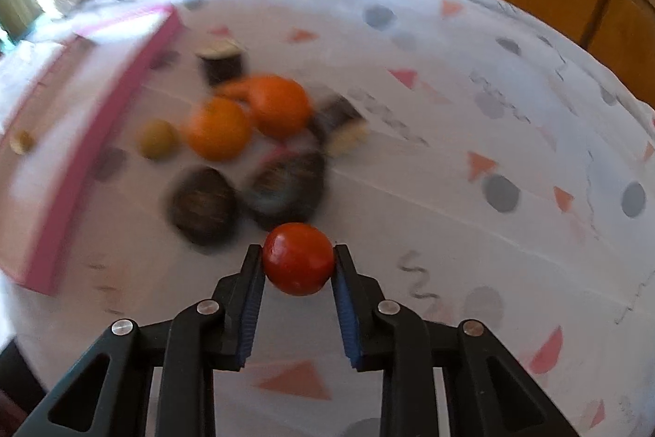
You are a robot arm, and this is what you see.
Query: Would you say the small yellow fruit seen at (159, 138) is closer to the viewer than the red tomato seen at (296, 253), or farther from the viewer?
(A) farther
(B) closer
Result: A
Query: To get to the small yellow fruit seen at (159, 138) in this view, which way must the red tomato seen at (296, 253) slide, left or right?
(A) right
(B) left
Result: B
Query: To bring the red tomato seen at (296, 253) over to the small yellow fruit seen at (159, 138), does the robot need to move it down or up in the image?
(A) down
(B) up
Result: B
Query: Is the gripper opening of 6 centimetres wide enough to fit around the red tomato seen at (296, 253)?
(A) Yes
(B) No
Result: A
